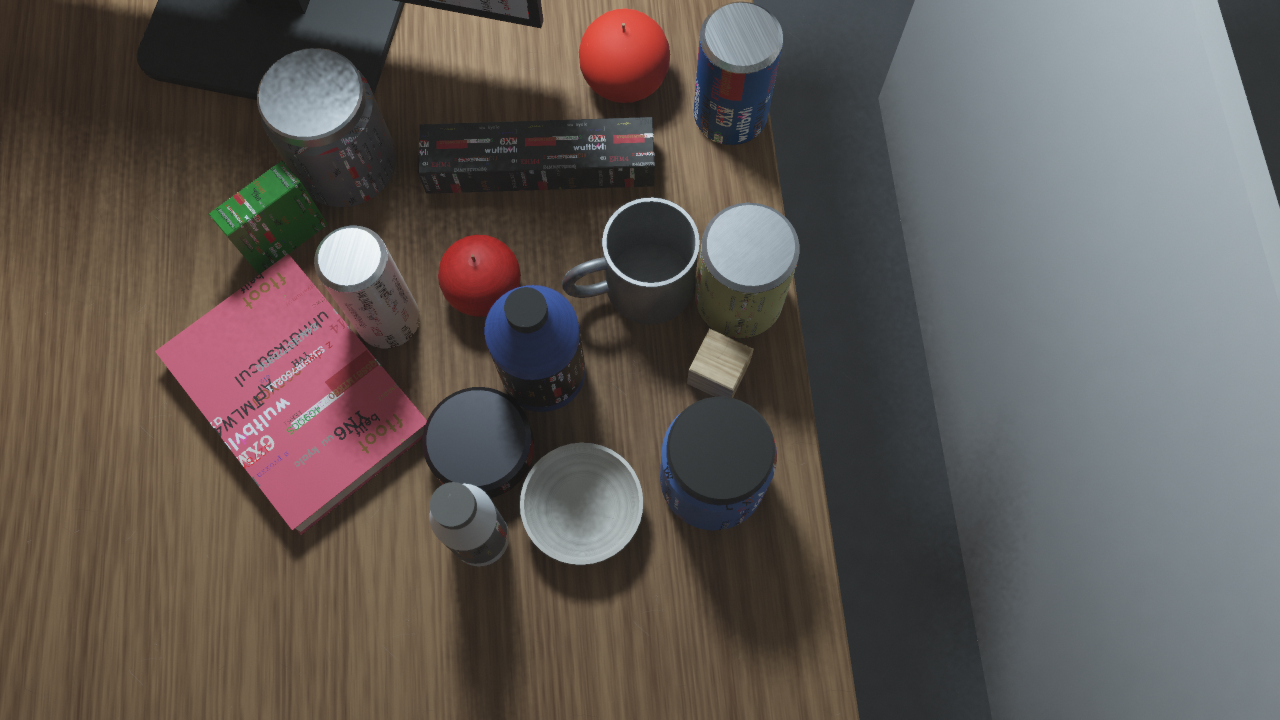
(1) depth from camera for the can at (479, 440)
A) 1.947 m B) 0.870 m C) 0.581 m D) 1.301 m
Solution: B)
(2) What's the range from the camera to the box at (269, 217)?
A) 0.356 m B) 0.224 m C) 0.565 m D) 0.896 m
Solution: D)
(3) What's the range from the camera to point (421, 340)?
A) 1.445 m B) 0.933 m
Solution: B)
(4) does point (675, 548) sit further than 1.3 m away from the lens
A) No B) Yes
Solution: A)
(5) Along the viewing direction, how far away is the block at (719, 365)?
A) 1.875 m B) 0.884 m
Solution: B)
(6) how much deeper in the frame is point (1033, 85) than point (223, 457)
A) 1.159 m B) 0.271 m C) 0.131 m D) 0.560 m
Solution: B)
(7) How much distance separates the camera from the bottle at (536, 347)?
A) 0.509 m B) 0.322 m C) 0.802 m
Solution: C)
